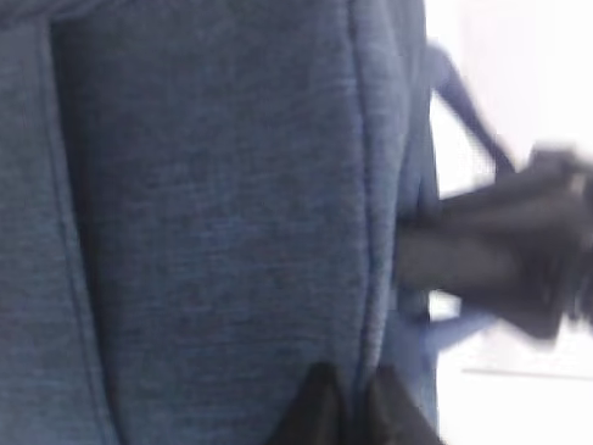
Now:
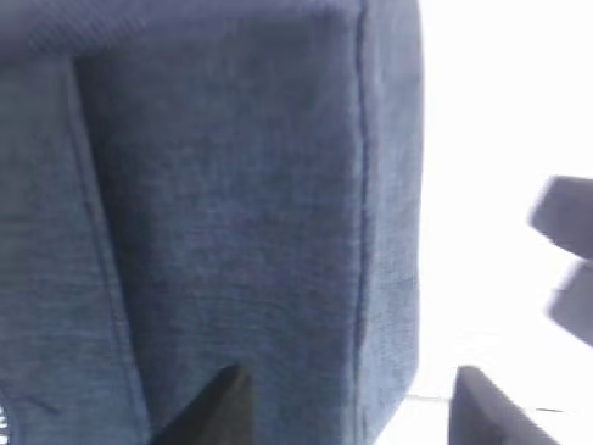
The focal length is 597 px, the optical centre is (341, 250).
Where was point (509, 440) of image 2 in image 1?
on the gripper
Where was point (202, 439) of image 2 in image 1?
on the gripper
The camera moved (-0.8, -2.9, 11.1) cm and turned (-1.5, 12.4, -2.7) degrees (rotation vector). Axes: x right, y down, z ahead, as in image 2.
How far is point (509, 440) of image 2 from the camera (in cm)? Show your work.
Same point in image 1: it moves with the camera, so can't triangulate
Estimated depth ≈ 8.9 cm
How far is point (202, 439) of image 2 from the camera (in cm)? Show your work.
Same point in image 1: it moves with the camera, so can't triangulate
Estimated depth ≈ 8.8 cm
